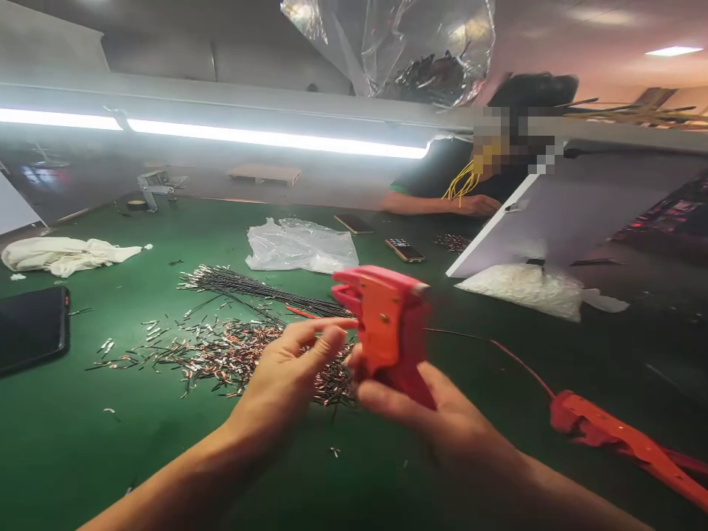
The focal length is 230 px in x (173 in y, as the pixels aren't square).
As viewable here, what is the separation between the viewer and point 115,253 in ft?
1.30

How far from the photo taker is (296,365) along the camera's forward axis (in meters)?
0.16

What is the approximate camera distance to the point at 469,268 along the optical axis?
572 millimetres

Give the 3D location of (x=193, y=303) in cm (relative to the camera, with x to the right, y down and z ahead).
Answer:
(-26.5, 8.5, 34.6)

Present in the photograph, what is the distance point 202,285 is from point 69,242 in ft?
0.92

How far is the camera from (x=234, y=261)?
471 millimetres

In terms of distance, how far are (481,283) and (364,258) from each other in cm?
24.5

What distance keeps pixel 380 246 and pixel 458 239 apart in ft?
0.89

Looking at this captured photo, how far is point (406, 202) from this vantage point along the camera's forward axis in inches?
33.76

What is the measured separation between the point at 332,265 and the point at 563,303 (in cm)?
42.4

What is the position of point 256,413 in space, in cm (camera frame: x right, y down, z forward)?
(-6.0, 12.1, 13.6)

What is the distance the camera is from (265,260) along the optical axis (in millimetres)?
456

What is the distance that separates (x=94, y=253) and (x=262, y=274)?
329mm

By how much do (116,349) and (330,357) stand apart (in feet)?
1.01

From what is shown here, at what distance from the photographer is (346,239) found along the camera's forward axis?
2.097 feet

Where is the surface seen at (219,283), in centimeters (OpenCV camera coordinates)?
(-24.9, 4.6, 39.4)

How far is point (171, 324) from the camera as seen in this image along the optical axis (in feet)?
1.00

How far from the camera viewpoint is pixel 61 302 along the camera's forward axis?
272 millimetres
